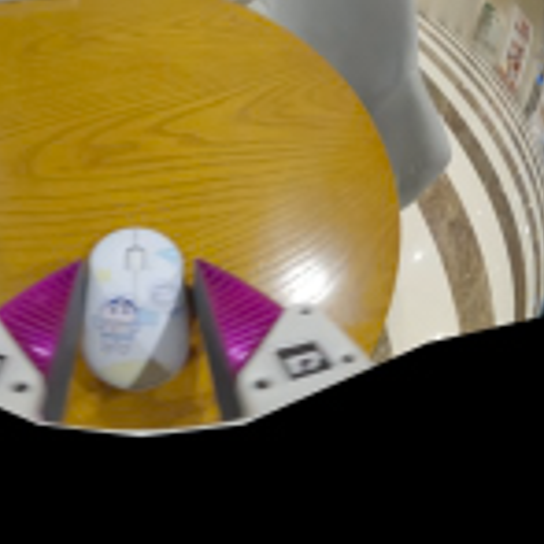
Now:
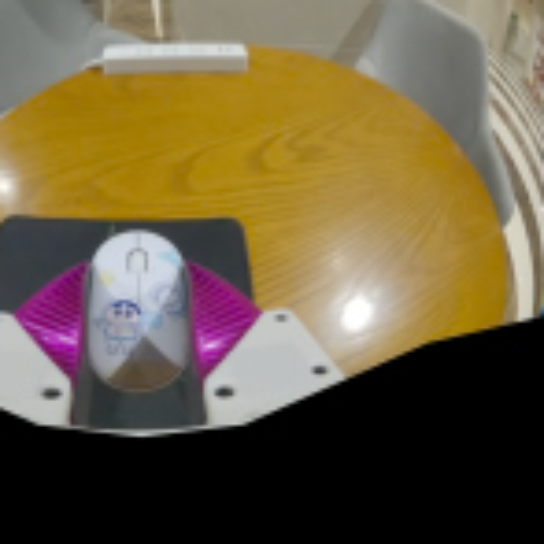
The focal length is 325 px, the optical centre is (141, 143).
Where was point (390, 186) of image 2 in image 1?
[166, 67]
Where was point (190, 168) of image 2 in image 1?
out of view
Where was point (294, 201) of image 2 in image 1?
[44, 74]
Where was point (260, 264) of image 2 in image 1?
out of view
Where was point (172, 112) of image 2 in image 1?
out of view
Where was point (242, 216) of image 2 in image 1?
out of view
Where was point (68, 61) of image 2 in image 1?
out of view
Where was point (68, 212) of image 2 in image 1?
out of view
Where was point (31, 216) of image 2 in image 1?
out of view
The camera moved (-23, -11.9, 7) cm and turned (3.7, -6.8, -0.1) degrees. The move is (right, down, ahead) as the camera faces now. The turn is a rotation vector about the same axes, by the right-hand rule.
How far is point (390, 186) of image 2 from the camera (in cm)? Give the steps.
Same point in image 1: (166, 67)
Lens distortion: too large to triangulate
Estimated depth ≈ 30.6 cm
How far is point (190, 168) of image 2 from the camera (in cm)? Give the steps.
Same point in image 1: out of view, so can't triangulate
Estimated depth ≈ 35.9 cm
